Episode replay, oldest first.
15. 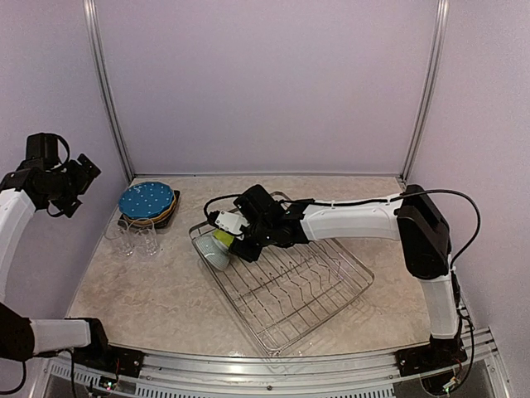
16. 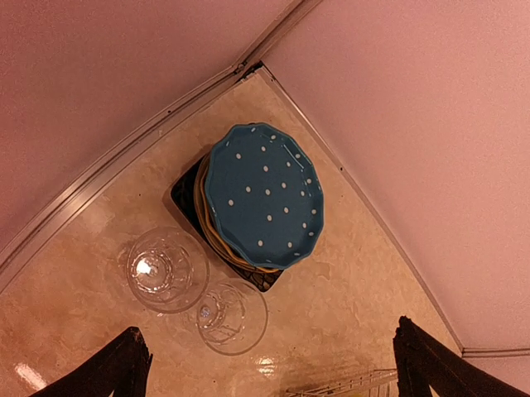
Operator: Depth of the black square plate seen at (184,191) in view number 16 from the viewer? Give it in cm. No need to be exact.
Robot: 36 centimeters
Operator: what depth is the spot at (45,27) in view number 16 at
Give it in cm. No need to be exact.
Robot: 11 centimeters
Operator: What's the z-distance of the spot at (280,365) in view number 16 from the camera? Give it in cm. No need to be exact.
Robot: 40 centimeters
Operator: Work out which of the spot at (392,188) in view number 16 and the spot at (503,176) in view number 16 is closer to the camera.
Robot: the spot at (503,176) in view number 16
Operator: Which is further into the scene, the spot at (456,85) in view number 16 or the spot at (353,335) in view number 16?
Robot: the spot at (353,335) in view number 16
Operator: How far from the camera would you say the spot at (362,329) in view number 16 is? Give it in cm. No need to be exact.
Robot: 51 centimeters
